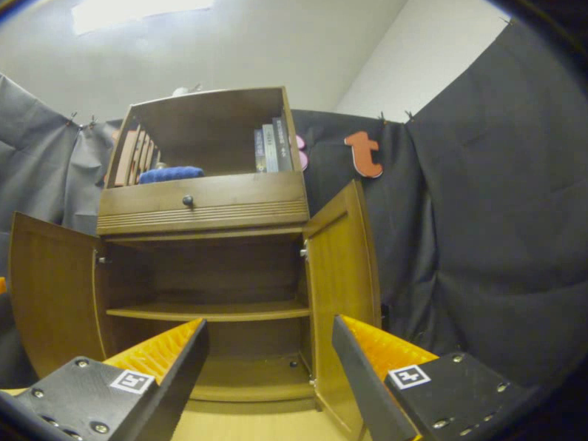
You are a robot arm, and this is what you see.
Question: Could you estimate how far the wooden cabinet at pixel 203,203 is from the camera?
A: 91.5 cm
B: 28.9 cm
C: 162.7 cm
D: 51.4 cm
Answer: D

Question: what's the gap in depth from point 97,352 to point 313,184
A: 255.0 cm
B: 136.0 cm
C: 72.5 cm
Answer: C

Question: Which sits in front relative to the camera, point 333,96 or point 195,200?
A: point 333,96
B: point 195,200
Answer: B

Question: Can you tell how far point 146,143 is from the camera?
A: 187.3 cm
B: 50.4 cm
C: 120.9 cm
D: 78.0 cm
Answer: D

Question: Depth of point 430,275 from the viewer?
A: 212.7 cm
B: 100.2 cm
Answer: B

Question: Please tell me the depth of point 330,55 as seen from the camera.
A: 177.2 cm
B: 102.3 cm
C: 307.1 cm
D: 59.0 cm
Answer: A

